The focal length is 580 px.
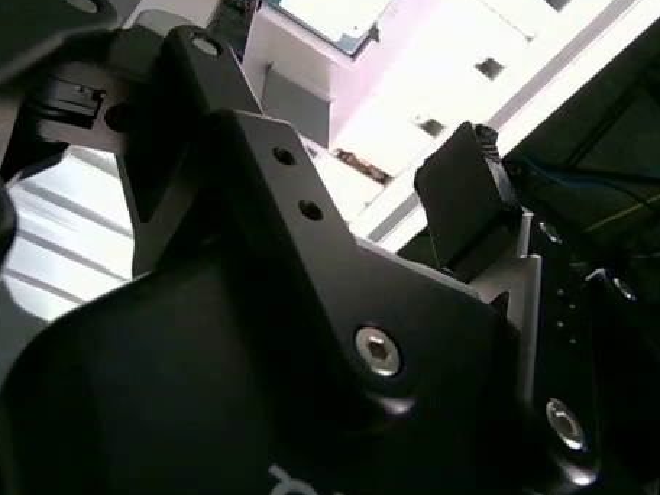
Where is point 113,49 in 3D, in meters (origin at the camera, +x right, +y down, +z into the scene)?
(-0.040, -0.036, 0.102)

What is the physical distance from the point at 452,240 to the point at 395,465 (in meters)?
0.078

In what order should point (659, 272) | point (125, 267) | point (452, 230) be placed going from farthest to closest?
point (659, 272) → point (125, 267) → point (452, 230)

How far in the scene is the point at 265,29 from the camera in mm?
243

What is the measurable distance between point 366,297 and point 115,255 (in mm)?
308

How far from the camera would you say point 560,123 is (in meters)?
1.152

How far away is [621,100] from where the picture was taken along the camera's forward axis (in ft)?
3.621

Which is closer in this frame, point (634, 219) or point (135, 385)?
point (135, 385)

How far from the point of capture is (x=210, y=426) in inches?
2.46

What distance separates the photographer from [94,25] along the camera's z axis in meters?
0.095

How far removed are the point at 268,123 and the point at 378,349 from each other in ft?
0.141

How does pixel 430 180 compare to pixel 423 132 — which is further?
pixel 423 132

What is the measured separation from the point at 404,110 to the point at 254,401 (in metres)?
0.233

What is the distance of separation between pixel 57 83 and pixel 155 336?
2.19 inches

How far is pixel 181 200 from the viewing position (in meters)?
0.101

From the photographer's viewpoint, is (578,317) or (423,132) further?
(423,132)

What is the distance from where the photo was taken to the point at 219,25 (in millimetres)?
127

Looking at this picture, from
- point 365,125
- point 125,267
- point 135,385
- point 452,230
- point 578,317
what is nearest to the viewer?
point 135,385

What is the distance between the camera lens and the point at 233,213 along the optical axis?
88mm

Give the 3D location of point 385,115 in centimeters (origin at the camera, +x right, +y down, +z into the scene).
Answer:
(2.7, -6.5, 28.1)

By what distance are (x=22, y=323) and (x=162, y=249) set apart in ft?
0.128

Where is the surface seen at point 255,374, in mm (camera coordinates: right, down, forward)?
(-9, 15, 70)

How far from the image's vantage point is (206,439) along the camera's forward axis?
61 mm
